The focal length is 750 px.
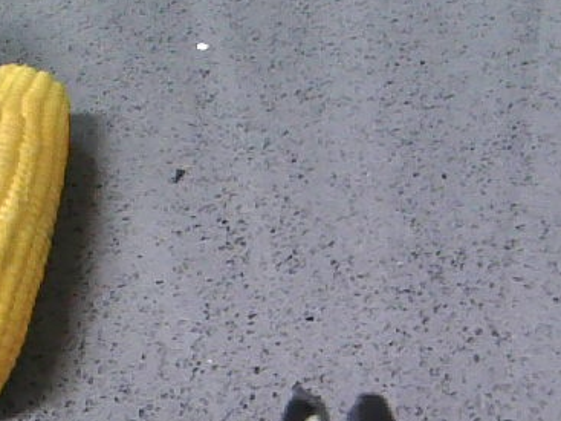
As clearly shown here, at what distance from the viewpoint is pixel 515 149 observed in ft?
0.982

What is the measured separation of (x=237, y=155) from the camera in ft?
1.038

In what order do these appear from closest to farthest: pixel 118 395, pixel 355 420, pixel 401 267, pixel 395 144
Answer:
pixel 355 420 → pixel 118 395 → pixel 401 267 → pixel 395 144

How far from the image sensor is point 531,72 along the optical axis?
334mm

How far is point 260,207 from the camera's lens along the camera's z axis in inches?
11.54

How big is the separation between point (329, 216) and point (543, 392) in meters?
0.103

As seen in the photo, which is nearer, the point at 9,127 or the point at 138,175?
the point at 9,127

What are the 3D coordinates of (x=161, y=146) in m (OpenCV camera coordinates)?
(-0.051, -0.027, 0.326)

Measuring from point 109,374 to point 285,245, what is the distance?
7.6 cm

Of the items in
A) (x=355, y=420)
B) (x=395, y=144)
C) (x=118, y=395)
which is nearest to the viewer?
(x=355, y=420)

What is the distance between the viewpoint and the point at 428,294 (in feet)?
0.829

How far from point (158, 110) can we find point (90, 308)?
0.364ft

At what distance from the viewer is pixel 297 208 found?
0.952 ft

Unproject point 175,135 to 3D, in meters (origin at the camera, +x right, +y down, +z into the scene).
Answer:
(-0.045, -0.032, 0.330)

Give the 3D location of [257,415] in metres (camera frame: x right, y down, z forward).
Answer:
(-0.007, 0.063, 0.228)

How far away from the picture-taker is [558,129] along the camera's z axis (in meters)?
0.305

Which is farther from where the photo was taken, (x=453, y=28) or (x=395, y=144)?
(x=453, y=28)

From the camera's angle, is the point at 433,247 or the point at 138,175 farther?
the point at 138,175

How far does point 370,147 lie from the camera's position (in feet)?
1.019

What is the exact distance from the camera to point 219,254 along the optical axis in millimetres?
277

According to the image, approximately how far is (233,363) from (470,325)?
7.9 cm

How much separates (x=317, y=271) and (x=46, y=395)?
0.320ft

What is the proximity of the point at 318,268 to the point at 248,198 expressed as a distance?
0.157ft
